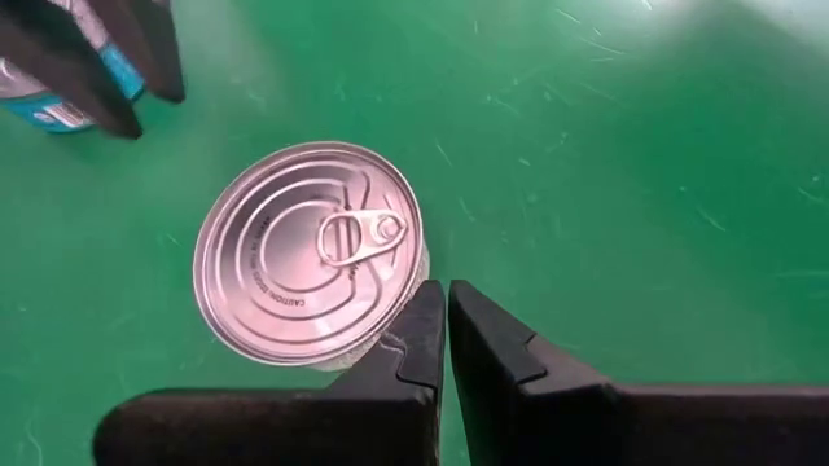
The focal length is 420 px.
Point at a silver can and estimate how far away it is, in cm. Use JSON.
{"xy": [312, 258], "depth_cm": 14.8}
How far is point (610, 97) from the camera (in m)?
0.19
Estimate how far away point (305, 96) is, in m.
0.22
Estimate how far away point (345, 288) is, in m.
0.14
